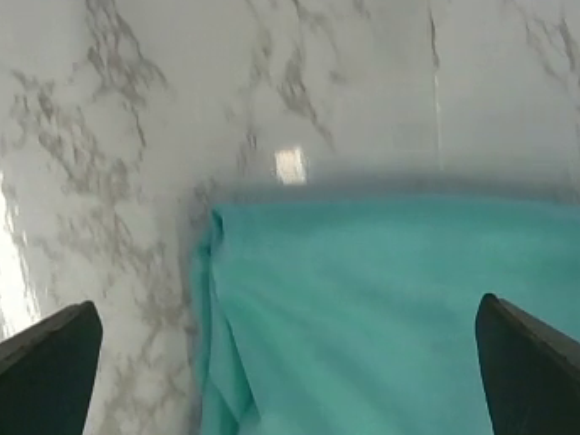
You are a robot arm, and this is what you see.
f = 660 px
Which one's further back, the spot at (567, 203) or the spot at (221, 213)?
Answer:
spot at (567, 203)
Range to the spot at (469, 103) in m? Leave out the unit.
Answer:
0.336
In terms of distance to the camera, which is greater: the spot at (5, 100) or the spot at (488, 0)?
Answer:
spot at (488, 0)
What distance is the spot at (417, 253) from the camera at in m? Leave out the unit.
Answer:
0.311
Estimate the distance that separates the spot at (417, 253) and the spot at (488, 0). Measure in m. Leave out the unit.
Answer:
0.130
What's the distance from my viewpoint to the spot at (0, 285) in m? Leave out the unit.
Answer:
0.296
